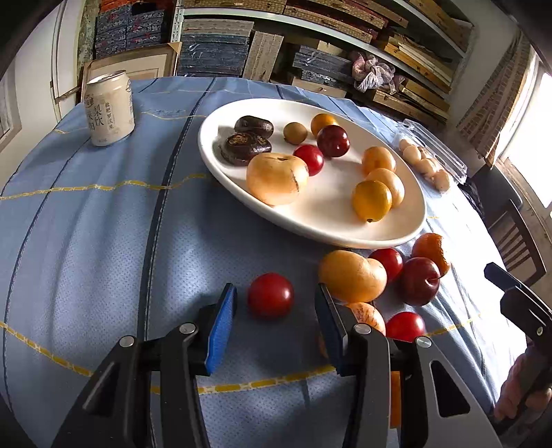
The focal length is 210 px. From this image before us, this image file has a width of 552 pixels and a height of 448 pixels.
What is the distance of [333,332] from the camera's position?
8.1 cm

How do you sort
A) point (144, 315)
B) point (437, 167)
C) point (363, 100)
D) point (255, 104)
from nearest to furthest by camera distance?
point (144, 315)
point (255, 104)
point (437, 167)
point (363, 100)

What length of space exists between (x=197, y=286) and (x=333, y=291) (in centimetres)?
8.3

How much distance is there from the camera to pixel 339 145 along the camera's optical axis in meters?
0.22

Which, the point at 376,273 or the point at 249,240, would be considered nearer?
the point at 376,273

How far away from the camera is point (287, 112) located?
0.880 feet

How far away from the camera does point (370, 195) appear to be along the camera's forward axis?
0.16 metres

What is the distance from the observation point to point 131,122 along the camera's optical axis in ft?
0.63

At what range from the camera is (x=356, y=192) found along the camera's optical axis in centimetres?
17.4

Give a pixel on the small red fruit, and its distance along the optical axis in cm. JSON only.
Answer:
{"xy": [270, 295], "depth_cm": 11.1}

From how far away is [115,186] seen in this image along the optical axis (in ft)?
0.49

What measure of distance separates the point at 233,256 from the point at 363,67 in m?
1.39

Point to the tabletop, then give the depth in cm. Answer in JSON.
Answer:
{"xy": [104, 241], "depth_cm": 11.9}

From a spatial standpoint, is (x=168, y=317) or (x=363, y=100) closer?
(x=168, y=317)

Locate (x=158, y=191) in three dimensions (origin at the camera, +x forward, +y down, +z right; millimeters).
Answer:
(158, -37, -101)

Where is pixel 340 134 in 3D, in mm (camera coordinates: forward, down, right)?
(217, -115, 74)

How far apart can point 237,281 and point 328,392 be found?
0.09 metres

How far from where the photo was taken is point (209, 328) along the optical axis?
0.257 feet

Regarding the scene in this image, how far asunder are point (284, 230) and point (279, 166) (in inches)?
1.99
